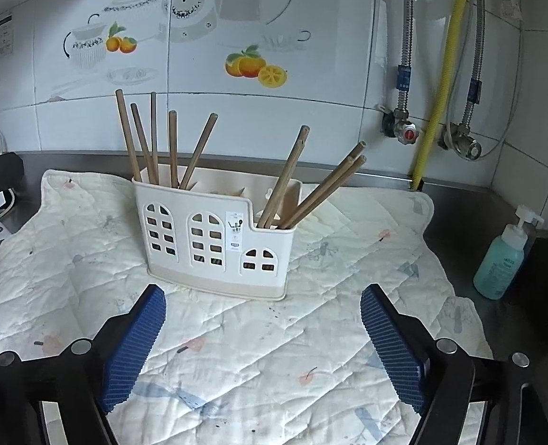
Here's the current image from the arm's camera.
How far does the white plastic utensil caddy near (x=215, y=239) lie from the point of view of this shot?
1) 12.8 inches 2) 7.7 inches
1)
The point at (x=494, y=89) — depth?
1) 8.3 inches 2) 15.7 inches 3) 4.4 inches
2)
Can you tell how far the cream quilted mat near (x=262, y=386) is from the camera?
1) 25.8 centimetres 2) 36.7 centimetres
1)
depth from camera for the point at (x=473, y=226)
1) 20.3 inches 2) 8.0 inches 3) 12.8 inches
1)
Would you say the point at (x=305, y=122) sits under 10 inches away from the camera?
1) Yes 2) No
2)
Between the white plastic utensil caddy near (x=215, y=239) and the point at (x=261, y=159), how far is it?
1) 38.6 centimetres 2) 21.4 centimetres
2)
